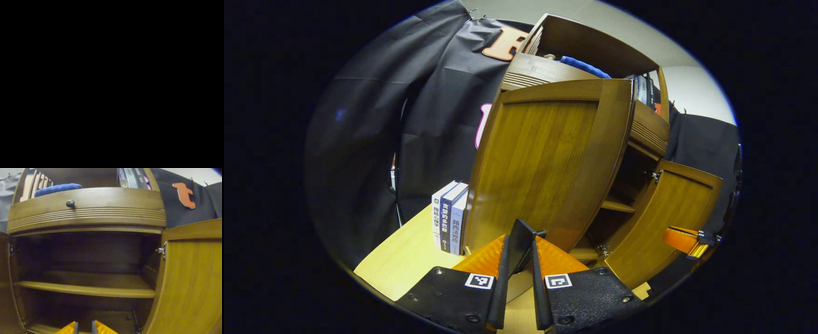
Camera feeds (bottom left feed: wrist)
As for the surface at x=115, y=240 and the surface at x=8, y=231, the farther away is the surface at x=115, y=240.
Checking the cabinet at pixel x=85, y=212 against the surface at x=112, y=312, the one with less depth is the cabinet at pixel x=85, y=212.
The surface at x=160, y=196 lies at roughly 13.7 in from the camera.
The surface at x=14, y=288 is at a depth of 13.3 in.
